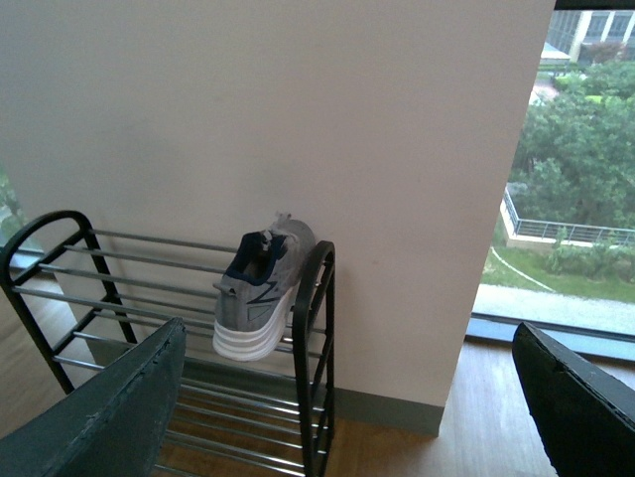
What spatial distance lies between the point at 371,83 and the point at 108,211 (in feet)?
1.72

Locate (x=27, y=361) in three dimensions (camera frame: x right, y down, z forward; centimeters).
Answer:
(-82.4, 33.4, 111.0)

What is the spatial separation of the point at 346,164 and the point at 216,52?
0.24 metres

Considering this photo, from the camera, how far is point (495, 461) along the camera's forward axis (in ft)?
2.88

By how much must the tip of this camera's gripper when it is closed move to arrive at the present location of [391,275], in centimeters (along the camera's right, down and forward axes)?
(11.9, 3.3, 58.1)

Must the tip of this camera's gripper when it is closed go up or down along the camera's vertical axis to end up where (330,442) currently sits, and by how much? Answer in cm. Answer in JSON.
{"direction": "down", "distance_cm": 44.2}

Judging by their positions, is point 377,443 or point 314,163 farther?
point 377,443

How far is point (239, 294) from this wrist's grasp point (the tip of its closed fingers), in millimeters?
367

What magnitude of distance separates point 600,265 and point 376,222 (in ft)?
2.50

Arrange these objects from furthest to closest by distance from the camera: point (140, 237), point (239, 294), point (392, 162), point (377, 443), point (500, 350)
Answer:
point (500, 350) > point (377, 443) > point (140, 237) > point (392, 162) > point (239, 294)

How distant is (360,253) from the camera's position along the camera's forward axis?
66.6 cm

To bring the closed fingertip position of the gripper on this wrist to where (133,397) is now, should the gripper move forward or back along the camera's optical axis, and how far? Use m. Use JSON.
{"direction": "back", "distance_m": 0.026}

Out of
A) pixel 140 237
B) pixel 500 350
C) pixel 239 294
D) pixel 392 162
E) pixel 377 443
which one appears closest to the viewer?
pixel 239 294

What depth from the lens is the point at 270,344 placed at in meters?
0.50

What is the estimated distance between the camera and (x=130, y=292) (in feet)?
2.79

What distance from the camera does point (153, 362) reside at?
82mm

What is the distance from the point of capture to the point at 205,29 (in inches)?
20.73

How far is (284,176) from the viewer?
61.8cm

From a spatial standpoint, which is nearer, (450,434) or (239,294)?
(239,294)

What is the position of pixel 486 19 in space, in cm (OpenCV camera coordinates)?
(19.9, -26.3, 46.1)

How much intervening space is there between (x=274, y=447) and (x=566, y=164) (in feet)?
3.02

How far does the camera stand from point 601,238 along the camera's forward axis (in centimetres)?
98.0

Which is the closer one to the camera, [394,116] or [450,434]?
[394,116]

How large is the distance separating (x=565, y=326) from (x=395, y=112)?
97.1 cm

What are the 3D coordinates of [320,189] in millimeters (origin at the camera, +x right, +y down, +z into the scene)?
(5, -84, 618)

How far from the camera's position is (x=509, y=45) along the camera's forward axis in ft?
1.54

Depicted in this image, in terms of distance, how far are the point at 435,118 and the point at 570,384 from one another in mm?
507
